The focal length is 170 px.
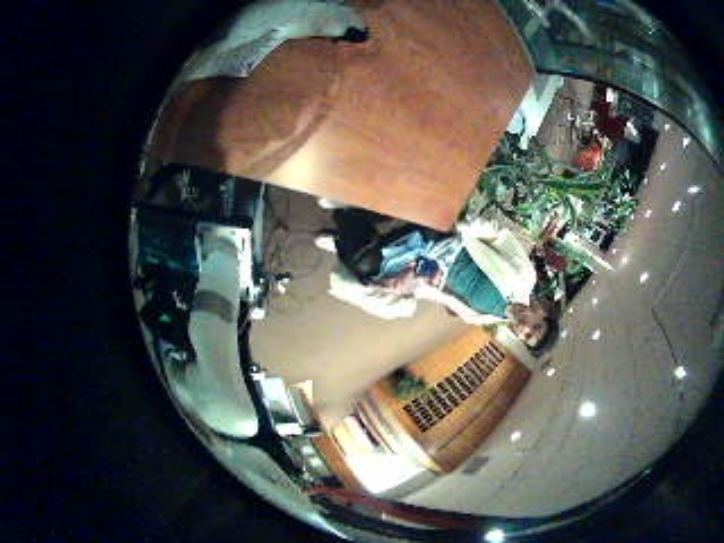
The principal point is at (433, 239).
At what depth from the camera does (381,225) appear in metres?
1.089

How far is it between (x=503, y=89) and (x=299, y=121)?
0.466 meters

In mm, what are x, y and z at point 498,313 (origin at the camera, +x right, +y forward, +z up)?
(352, 846, -405)

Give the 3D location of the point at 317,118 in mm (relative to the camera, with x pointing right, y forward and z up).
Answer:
(-166, 178, 172)

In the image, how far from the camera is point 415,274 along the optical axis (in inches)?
26.08

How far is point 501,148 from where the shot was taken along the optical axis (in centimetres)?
72.2

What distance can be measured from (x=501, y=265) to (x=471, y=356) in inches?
190.25

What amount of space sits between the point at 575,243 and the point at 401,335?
4656 millimetres

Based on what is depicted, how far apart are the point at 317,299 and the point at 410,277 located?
1080 millimetres

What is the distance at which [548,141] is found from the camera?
2.230 metres

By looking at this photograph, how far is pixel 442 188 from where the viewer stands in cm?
40.3

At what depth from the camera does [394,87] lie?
0.701ft

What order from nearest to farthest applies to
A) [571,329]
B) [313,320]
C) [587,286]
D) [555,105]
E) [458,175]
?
[458,175], [313,320], [555,105], [571,329], [587,286]

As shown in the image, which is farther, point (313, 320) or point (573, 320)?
point (573, 320)

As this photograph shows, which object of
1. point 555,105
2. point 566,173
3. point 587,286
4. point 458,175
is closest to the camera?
point 458,175

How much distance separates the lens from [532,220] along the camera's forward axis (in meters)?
0.725

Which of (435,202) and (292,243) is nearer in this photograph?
(435,202)

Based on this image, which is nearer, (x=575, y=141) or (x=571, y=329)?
(x=575, y=141)

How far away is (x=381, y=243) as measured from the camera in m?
0.662

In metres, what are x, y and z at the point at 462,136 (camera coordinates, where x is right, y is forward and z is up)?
(0.065, 0.352, 0.235)

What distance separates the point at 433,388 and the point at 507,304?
418.2 cm

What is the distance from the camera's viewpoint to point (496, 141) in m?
0.424

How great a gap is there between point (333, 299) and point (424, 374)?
3.634 metres
